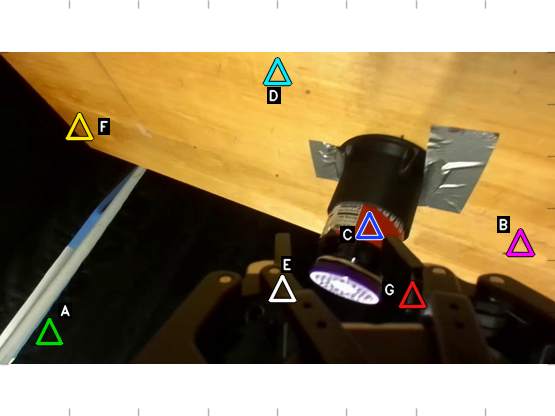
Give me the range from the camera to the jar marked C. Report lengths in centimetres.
It's about 26.8 cm away.
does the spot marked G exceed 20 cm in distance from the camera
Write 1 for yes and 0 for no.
0
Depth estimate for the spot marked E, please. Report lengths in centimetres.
Its depth is about 11.2 cm.
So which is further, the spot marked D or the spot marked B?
That's the spot marked B.
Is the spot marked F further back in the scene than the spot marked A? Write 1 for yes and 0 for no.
0
